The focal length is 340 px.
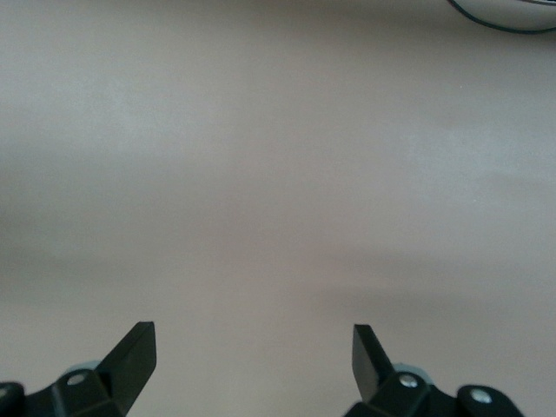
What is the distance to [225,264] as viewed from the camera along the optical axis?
0.57 meters

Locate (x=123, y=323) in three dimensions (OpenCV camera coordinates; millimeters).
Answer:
(-270, 196, 575)

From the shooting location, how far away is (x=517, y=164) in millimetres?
569

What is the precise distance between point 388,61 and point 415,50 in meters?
0.05

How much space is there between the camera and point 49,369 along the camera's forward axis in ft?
1.90

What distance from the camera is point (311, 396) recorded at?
60.0cm

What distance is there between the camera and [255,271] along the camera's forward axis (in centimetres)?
57.4

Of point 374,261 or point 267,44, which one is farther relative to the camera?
point 374,261

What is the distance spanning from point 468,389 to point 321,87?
514 millimetres

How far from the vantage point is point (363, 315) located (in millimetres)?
588

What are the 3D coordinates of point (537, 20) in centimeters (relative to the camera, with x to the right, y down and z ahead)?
(41.9, -30.9, 54.5)

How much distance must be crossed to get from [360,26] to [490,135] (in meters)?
0.28

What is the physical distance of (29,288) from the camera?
56.4cm

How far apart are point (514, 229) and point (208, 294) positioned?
543 millimetres

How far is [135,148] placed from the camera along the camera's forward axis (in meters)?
0.55

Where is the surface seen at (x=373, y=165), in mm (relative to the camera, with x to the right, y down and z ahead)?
(155, -74, 562)

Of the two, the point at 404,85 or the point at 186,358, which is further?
the point at 186,358

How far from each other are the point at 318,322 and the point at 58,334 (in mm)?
449

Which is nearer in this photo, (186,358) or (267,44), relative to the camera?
(267,44)

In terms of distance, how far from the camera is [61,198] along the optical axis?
21.70 inches

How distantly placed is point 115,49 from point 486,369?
2.762 feet
